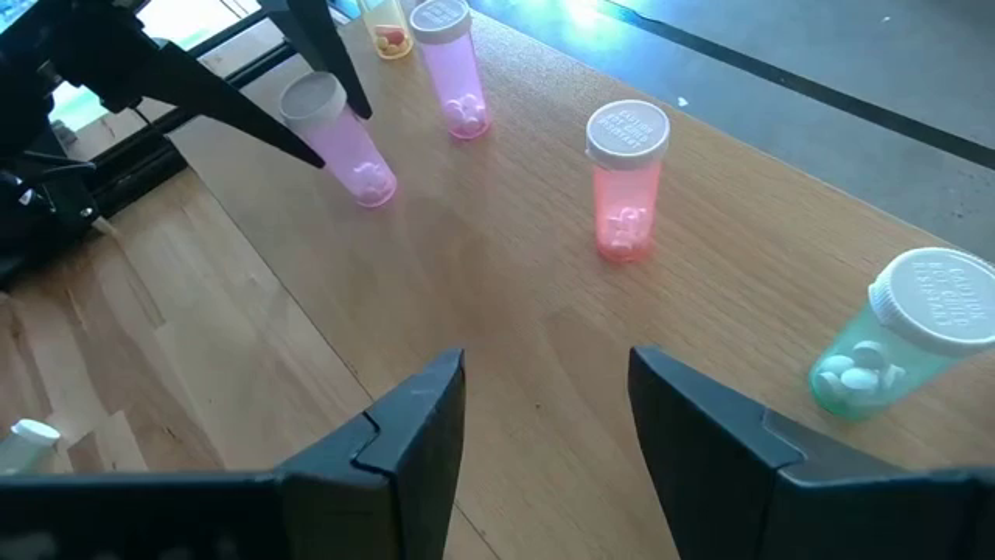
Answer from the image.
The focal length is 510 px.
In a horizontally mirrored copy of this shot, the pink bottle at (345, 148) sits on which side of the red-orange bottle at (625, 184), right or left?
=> right
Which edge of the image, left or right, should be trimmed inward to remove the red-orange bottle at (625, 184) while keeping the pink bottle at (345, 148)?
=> right
